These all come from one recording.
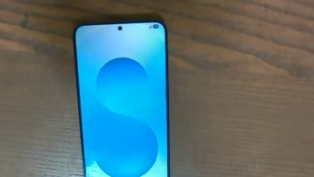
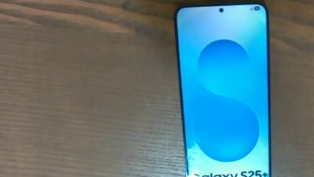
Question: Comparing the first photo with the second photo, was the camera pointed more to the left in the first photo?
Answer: no

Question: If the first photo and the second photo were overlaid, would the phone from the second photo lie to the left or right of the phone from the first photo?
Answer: right

